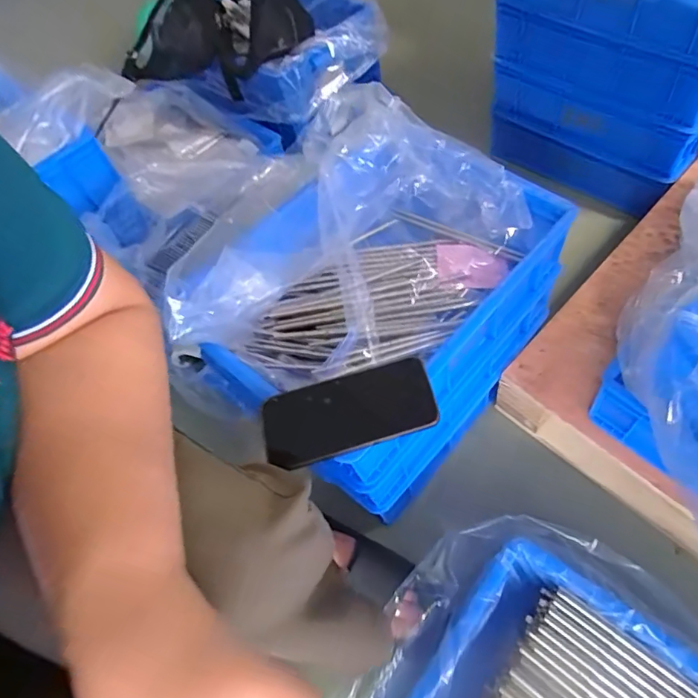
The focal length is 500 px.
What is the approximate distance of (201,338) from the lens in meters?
0.501

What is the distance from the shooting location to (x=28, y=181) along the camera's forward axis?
0.275 meters

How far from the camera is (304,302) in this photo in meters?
0.634

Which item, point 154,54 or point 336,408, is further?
point 154,54

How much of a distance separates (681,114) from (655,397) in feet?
1.690

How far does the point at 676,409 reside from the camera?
416 mm

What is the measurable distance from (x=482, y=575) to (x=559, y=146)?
79.7 cm

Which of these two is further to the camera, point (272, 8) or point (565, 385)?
point (272, 8)

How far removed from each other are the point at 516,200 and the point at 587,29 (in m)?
0.369

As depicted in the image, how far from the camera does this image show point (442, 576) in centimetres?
58.5

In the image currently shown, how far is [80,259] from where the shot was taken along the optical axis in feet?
0.998

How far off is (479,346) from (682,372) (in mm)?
226

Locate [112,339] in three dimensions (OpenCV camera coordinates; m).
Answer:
(-0.133, -0.005, 0.314)

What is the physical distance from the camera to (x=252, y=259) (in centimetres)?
56.5

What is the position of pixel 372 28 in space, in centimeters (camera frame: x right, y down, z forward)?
(6.0, -69.6, 109.5)

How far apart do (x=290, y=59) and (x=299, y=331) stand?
663 mm

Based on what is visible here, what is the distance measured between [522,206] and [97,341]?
488 millimetres

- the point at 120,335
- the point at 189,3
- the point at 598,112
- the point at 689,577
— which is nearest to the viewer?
the point at 120,335

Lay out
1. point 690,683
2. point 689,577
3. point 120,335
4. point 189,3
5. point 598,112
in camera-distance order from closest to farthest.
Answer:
point 120,335, point 690,683, point 689,577, point 598,112, point 189,3

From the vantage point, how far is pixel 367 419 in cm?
47.1

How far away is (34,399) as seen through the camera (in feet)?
0.893

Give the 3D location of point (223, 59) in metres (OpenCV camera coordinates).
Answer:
(-0.241, -0.581, 1.063)

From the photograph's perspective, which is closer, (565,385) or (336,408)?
(336,408)
